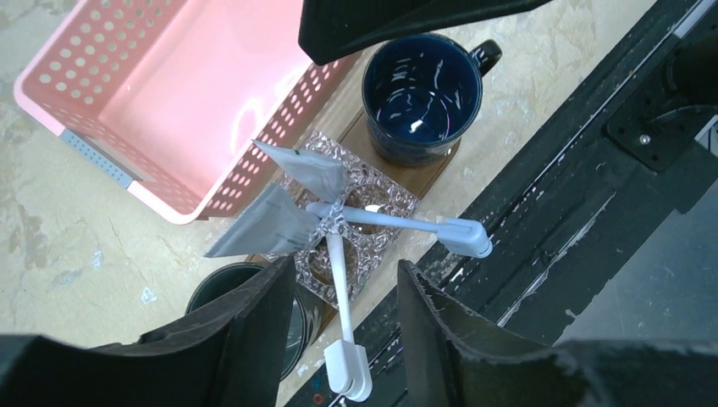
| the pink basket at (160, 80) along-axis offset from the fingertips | 29 cm |
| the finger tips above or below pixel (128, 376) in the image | above |
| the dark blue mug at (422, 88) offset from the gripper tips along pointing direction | 22 cm |
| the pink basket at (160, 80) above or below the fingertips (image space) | above |
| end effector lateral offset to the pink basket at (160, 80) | left: 22 cm |
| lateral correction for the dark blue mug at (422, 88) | right |
